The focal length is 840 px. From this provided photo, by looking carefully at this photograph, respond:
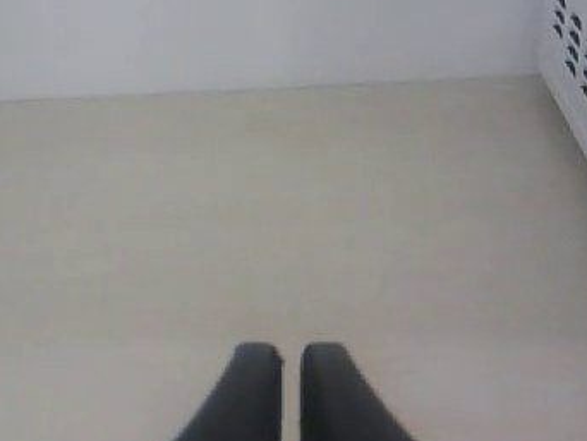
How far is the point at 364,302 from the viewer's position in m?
0.435

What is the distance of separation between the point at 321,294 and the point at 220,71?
27.4cm

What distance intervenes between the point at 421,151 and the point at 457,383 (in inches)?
8.70

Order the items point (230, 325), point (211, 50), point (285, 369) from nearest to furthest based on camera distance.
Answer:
point (285, 369) < point (230, 325) < point (211, 50)

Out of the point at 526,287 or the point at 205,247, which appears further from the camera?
the point at 205,247

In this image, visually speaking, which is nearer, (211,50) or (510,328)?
(510,328)

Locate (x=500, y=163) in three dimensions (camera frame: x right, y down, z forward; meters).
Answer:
(0.134, -0.037, 0.548)

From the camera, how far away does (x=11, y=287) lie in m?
0.467

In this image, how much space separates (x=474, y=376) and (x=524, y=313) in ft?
0.175

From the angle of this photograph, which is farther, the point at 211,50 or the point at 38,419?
the point at 211,50

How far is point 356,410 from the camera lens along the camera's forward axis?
0.096m

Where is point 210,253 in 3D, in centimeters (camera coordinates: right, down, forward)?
(-4.8, 1.9, 48.3)

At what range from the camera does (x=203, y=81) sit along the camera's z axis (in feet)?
2.179

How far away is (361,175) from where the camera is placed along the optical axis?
547 mm

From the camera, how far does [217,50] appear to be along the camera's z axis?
647 millimetres

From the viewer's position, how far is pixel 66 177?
57.0cm

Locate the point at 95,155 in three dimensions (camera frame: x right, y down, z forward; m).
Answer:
(-0.139, -0.046, 0.594)

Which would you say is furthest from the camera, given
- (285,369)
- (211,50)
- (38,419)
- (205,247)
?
(211,50)

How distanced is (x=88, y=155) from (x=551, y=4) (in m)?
0.336

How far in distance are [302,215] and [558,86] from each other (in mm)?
207

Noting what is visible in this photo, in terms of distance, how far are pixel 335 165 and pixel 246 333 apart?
0.175 m

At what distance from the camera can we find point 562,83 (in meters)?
0.564

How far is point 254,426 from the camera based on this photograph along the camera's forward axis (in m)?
0.091
